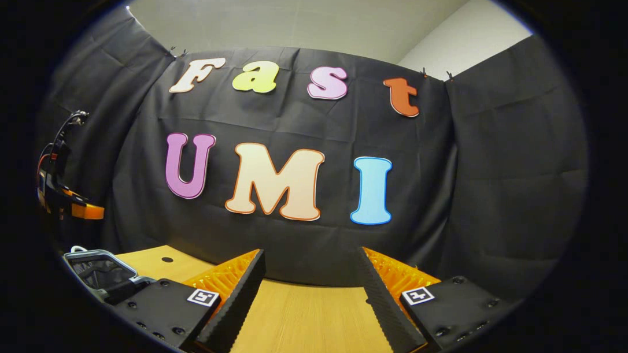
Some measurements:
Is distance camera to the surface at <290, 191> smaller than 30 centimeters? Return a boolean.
false
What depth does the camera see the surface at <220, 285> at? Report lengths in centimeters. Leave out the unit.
8.5
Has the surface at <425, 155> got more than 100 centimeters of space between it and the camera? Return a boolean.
false
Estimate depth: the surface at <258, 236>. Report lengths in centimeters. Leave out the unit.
65.1
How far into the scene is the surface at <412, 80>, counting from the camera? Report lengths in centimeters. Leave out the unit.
85.3
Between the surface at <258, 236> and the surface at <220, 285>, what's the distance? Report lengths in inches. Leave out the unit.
24.2
